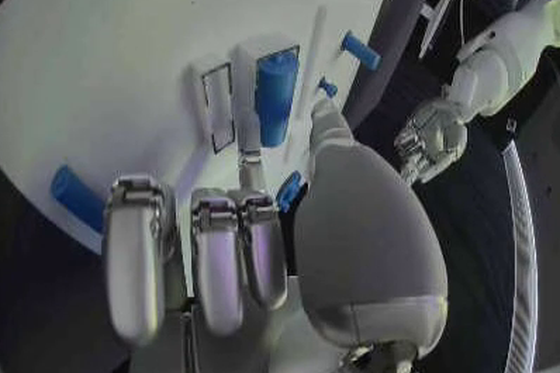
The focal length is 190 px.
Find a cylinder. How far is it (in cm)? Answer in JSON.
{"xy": [275, 96], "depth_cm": 12.4}
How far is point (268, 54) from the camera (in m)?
0.111
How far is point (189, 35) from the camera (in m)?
0.084
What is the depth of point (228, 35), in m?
0.102
